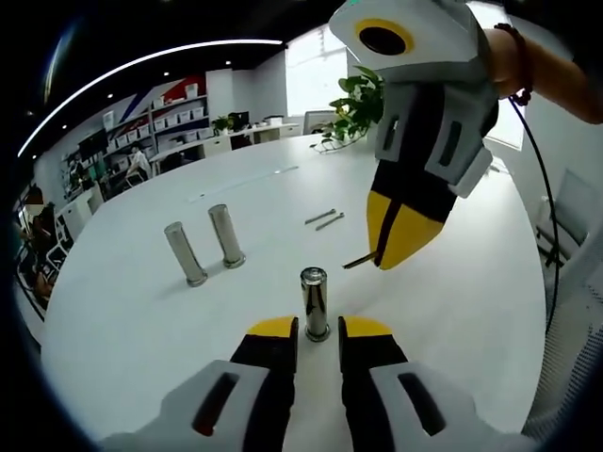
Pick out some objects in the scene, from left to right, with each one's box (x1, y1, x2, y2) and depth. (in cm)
- shiny metal cylinder: [164, 221, 207, 287], 17.0 cm
- white storage box: [167, 114, 178, 127], 334.6 cm
- white storage box: [178, 110, 191, 123], 352.5 cm
- white storage box: [185, 131, 198, 143], 384.2 cm
- white storage box: [186, 83, 198, 99], 334.7 cm
- white storage box: [192, 106, 204, 120], 371.3 cm
- shiny metal cylinder: [208, 204, 246, 269], 19.4 cm
- green potted plant: [212, 116, 234, 136], 271.5 cm
- shiny metal cylinder: [301, 267, 330, 342], 9.7 cm
- white mesh chair: [303, 110, 337, 135], 192.2 cm
- green potted plant: [311, 66, 383, 151], 62.1 cm

